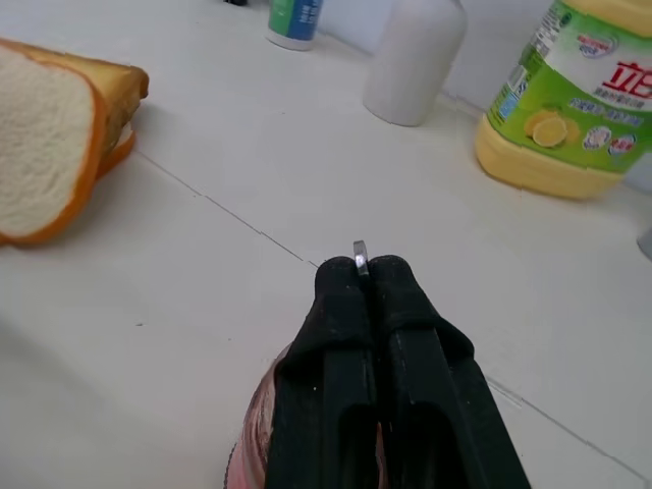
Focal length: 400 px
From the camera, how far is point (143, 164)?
267 millimeters
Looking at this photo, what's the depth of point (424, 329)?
68 millimeters
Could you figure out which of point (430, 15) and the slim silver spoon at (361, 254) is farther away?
Point (430, 15)
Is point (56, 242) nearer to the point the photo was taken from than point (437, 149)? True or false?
True
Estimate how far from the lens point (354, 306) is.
75 millimeters
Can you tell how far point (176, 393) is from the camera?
173 millimeters
